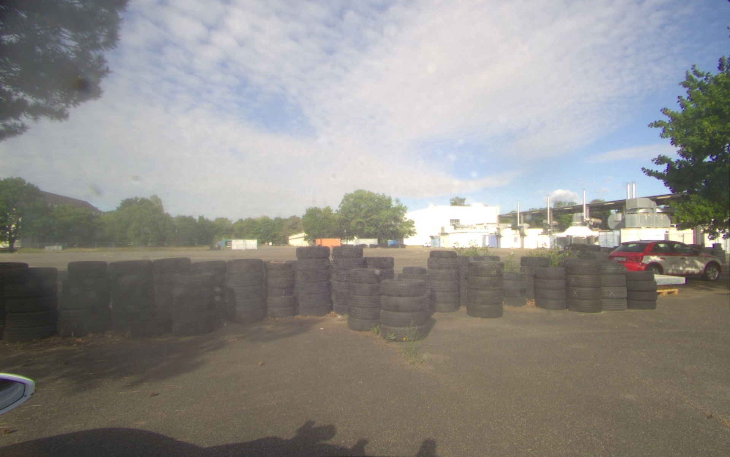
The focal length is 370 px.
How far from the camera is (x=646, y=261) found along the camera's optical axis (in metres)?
13.0

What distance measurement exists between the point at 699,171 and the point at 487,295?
8520 mm

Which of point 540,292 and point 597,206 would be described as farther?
point 597,206

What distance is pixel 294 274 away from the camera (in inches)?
288

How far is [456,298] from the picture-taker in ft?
24.7

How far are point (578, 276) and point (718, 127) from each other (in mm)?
4952

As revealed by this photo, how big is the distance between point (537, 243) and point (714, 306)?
6740 cm

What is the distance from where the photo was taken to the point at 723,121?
29.2ft

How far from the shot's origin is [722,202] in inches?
437

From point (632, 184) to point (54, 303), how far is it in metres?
61.5

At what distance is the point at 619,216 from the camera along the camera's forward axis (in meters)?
53.9

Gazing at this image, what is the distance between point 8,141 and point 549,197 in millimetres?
70508

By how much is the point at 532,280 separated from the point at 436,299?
283cm

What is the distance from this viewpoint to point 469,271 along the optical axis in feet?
26.4

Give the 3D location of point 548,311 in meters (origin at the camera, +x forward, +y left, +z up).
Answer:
(8.06, -3.96, -1.57)

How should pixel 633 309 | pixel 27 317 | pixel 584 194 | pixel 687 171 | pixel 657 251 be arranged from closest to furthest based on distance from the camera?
1. pixel 27 317
2. pixel 633 309
3. pixel 687 171
4. pixel 657 251
5. pixel 584 194

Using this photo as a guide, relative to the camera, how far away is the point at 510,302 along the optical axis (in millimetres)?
8543

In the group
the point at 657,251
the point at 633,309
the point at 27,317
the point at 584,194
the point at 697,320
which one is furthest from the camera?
the point at 584,194

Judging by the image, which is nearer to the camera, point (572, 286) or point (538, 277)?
point (572, 286)

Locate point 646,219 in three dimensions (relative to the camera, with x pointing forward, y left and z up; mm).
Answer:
(47942, -36145, 2027)

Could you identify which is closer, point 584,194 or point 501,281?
point 501,281

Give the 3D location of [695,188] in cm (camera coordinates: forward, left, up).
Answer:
(1101, -975, 132)

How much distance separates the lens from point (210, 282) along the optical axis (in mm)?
6052
